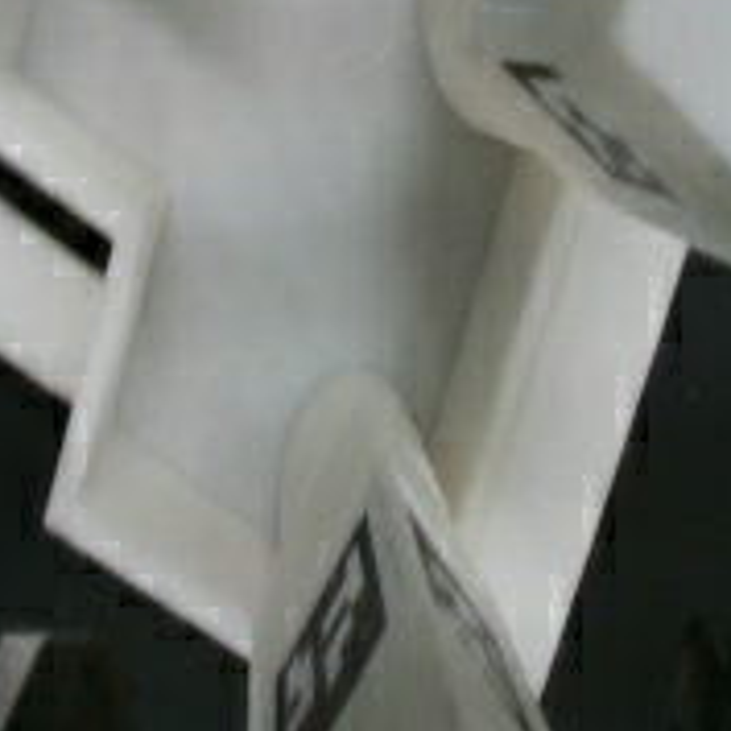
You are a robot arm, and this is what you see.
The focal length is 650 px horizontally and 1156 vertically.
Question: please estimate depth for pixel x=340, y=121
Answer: Estimated at 5.4 in.

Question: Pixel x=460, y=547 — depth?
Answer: Pixel x=460, y=547 sits about 4.6 in away.

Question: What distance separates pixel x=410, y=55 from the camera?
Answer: 5.4 in, roughly.

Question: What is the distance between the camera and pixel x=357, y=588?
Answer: Around 3.5 in.

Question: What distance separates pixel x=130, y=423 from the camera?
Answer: Its depth is about 5.4 in.

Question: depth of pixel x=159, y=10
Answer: I'd estimate 5.0 in.

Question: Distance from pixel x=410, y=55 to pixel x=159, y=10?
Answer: Looks like 2.0 in.

